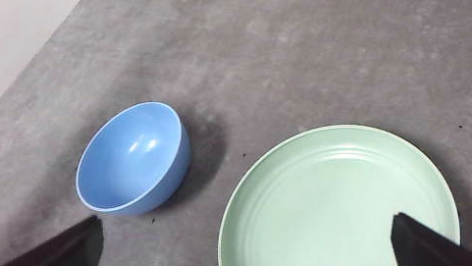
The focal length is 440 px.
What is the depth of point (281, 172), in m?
0.425
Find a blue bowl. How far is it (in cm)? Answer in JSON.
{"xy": [133, 158], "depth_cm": 53.5}
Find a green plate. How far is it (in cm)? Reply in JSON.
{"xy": [337, 241], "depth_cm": 37.1}
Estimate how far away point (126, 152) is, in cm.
53.5
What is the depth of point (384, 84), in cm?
44.7
